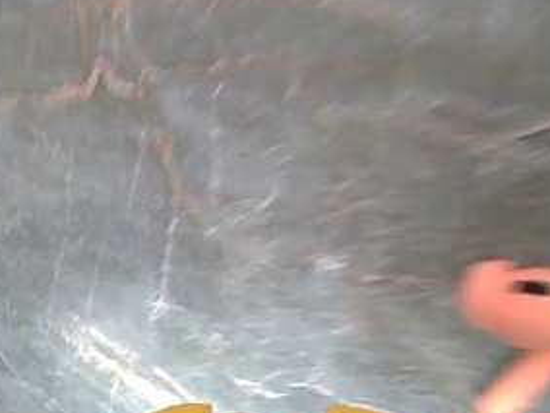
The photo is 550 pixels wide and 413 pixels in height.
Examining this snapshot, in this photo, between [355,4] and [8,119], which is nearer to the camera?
[355,4]

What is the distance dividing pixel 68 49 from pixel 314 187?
0.066 metres

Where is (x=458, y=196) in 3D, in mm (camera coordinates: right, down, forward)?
(35, -2, 147)

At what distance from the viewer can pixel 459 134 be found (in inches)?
5.76

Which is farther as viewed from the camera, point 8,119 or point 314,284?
point 8,119

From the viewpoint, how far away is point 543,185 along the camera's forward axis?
0.467ft

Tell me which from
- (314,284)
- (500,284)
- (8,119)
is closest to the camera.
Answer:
(500,284)

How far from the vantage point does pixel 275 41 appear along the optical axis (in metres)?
0.157

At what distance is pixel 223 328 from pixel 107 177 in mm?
43

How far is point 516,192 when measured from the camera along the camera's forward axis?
144mm

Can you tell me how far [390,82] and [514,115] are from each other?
0.97 inches

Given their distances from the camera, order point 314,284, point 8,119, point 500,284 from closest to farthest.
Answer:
point 500,284 < point 314,284 < point 8,119

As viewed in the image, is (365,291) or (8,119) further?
(8,119)

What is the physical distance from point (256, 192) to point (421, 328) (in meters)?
0.043

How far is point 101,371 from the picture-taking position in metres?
0.173

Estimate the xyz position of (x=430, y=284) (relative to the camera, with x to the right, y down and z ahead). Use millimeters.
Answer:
(30, 15, 150)

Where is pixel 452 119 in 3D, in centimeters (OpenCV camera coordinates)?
(3.4, -1.7, 14.7)

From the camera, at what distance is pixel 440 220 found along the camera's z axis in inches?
5.83

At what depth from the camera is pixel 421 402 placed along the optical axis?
15.1 cm

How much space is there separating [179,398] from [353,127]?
7.0 cm

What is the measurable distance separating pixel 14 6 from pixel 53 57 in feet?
0.054

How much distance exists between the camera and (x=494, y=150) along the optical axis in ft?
0.474

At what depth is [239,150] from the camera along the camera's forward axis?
0.525ft
